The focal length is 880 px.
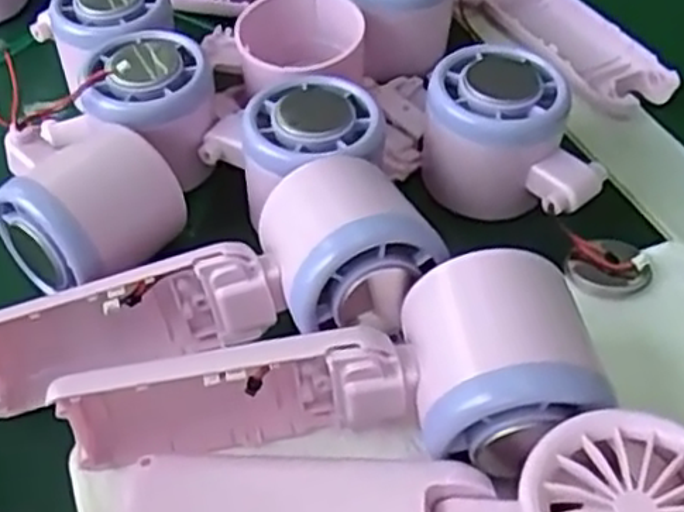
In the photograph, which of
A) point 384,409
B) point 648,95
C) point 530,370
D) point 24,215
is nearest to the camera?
point 530,370

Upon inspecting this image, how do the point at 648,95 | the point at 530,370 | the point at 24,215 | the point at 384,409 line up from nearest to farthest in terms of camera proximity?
the point at 530,370
the point at 384,409
the point at 24,215
the point at 648,95

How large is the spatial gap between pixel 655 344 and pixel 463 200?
99mm

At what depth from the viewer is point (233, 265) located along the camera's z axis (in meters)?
0.297

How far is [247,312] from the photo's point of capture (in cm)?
30.3

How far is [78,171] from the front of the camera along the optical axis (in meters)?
0.322

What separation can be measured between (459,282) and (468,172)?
99mm

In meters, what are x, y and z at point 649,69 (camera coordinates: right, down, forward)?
(0.146, -0.089, 0.429)

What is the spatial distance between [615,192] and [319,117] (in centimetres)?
12.2

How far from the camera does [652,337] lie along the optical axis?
32.5 cm

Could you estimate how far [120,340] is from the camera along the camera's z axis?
11.94 inches

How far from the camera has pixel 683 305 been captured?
0.335 meters

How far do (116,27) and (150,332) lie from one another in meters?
0.146

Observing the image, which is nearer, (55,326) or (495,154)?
(55,326)

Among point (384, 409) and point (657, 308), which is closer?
point (384, 409)

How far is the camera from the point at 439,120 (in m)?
0.359

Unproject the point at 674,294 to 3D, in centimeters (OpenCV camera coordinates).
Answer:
(12.2, 1.3, 33.9)

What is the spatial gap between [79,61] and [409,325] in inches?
7.90

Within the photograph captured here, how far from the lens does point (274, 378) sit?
0.291m

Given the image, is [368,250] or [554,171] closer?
[368,250]

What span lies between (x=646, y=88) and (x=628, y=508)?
25.6 cm

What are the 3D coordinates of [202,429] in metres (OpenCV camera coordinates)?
(-0.047, 0.058, 0.297)

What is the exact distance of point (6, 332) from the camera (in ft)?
0.958
